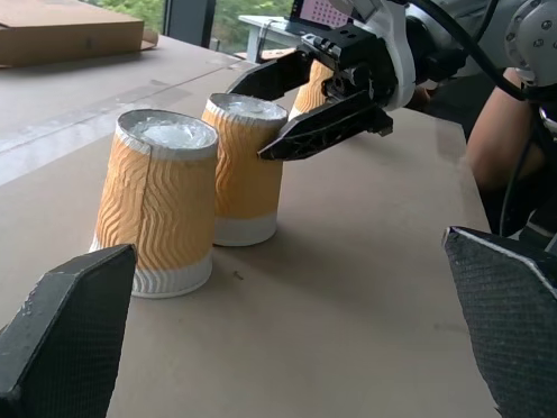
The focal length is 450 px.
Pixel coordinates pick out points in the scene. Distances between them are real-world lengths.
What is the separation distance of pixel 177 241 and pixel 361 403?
0.11 meters

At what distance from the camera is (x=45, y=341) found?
60 millimetres

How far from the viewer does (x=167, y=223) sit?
0.21 m

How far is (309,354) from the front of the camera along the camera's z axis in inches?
8.54

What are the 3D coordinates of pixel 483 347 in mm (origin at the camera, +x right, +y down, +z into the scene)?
(39, 26, 85)

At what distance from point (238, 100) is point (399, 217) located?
0.18 m

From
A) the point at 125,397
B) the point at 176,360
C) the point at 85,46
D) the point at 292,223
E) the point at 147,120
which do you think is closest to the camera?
the point at 125,397

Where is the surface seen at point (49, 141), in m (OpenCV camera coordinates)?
(-0.182, -0.054, 0.346)

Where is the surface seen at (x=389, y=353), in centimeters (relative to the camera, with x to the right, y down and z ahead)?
(5.7, 7.5, 23.1)

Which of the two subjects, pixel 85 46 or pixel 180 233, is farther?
pixel 85 46

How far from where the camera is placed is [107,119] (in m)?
0.41

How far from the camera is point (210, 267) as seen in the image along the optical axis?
0.25 metres

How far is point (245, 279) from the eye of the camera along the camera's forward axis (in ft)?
0.85

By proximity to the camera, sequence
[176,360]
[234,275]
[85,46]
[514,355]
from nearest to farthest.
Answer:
[514,355], [176,360], [234,275], [85,46]

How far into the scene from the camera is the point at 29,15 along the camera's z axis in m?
0.49

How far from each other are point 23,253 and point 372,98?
216 millimetres

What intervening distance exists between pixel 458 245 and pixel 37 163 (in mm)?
305

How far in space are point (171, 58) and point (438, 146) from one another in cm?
39.0

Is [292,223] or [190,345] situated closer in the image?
[190,345]

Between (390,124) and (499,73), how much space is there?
7.6 centimetres

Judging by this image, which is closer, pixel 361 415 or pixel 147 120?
pixel 361 415

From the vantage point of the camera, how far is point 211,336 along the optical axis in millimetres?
212

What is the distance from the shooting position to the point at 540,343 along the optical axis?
6.9 cm
